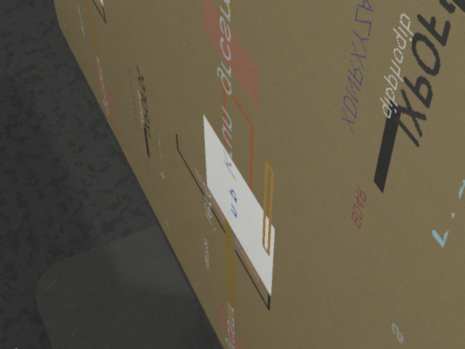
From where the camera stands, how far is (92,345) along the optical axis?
50.1 cm

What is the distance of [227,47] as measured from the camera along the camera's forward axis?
240 millimetres

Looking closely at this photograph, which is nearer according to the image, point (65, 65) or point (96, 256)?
point (96, 256)

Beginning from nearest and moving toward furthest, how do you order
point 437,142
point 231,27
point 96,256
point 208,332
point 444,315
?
1. point 437,142
2. point 444,315
3. point 231,27
4. point 208,332
5. point 96,256

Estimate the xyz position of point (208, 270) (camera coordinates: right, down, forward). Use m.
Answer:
(-0.011, 0.045, 0.378)

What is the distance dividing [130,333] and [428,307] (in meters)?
0.35

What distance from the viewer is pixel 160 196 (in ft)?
1.41

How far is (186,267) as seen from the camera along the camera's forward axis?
16.97 inches

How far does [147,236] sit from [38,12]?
27.7 centimetres

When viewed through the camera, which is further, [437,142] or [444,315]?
[444,315]

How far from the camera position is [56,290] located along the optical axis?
526 mm

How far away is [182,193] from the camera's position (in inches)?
14.75

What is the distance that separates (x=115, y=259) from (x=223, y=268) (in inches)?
8.15

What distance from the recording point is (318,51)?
0.18 meters

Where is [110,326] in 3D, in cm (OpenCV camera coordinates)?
(-7.8, 9.6, 50.9)

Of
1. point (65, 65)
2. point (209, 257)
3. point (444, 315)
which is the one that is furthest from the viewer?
point (65, 65)

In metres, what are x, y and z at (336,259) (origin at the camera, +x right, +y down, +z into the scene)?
(0.028, 0.023, 0.217)

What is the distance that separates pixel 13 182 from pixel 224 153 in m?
0.35

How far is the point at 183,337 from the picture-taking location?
0.50 metres

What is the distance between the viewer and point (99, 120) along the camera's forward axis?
63.6 centimetres

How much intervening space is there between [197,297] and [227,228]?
12.6 cm

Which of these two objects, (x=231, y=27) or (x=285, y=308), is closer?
(x=231, y=27)

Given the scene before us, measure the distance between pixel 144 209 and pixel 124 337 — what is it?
108mm
